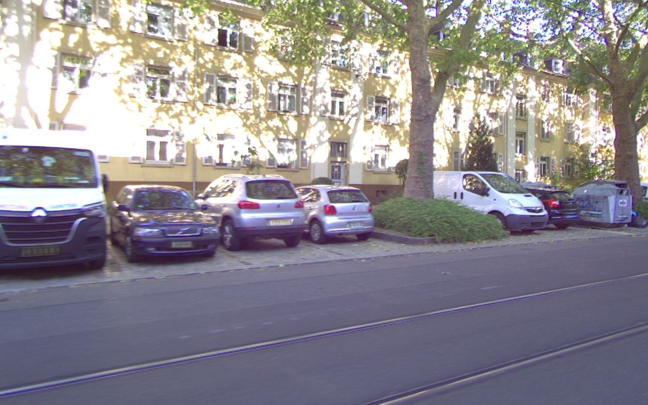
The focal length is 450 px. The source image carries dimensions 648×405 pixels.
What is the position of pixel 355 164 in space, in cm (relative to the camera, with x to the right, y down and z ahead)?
(185, -222, 2702)

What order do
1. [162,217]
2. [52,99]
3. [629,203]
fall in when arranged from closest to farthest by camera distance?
[162,217] < [52,99] < [629,203]

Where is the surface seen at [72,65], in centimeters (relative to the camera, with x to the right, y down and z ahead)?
(-1107, -578, 1908)

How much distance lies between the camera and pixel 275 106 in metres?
24.2

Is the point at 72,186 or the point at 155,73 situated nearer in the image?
the point at 72,186

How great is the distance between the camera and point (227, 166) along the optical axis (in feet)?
75.0

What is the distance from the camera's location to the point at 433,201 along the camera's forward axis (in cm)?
1217

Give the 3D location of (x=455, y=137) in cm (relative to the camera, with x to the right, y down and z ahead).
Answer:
(927, -441, 3195)

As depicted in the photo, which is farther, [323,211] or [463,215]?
[463,215]

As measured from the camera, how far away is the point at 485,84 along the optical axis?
33.8 meters

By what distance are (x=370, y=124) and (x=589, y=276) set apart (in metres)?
20.9

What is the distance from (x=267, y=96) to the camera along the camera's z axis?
2380 centimetres

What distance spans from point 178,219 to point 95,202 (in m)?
1.43

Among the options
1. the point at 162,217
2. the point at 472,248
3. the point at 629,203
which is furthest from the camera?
the point at 629,203

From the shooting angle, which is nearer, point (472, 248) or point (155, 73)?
point (472, 248)

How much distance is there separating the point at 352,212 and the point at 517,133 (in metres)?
28.6

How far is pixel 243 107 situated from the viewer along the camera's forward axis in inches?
914

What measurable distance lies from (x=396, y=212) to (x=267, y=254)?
4718mm

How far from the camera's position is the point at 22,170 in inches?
319

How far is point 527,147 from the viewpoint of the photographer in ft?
118

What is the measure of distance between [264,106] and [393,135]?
9.20 meters

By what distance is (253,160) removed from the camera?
77.8 ft

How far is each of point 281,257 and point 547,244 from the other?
700cm
